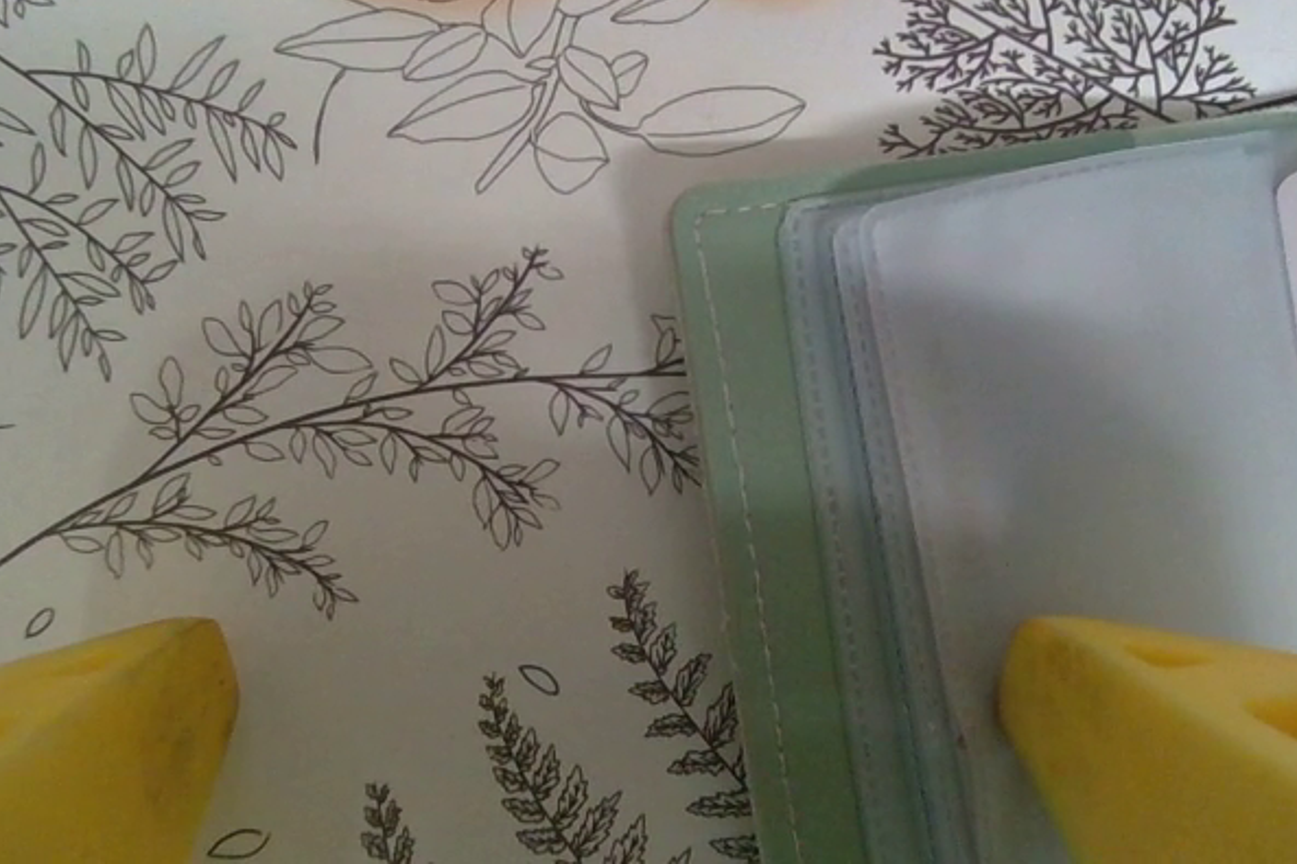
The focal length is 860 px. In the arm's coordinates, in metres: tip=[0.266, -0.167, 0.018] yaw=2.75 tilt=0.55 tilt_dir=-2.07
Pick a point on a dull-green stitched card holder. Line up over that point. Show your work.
Dull-green stitched card holder: at (744, 534)
Where the gripper would land: (649, 636)
Gap right in the picture: about 0.011 m
Gap up in the picture: about 0.012 m
Picture right, in the arm's axes = (cos(yaw), sin(yaw)) = (cos(2.75), sin(2.75)) = (-0.924, 0.382)
Picture up, in the arm's axes = (-sin(yaw), cos(yaw)) = (-0.382, -0.924)
Move = gap right * picture right + gap up * picture up = 0.011 * (-0.924, 0.382) + 0.012 * (-0.382, -0.924) = (-0.015, -0.007) m
Goal = tip + move = (0.266, -0.167) + (-0.015, -0.007) = (0.251, -0.174) m
Length of the move = sqrt((-0.015)^2 + (-0.007)^2) = 0.017 m
Already lined up (within 0.02 m)? 0.017 < 0.02, so yes
